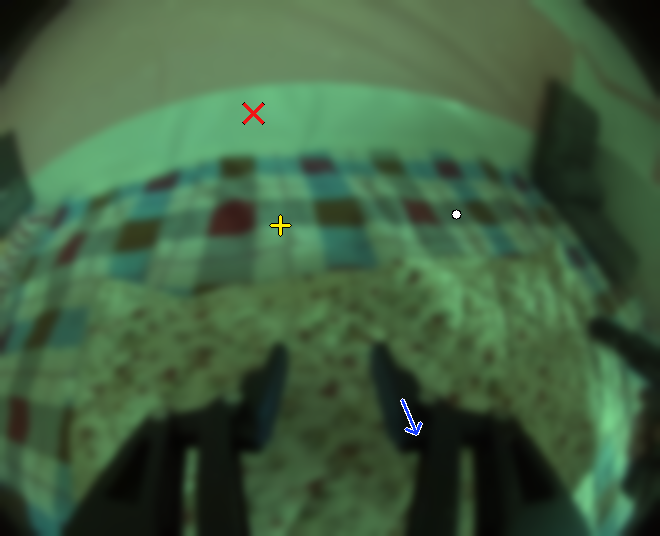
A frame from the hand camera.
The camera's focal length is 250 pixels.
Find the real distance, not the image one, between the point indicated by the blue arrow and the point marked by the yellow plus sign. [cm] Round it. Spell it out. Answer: Thirty-one centimetres.
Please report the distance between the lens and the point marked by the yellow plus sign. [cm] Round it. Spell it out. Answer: Thirty-three centimetres.
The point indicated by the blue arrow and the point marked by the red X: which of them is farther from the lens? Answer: The point marked by the red X.
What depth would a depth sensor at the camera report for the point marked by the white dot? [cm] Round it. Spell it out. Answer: Forty-two centimetres.
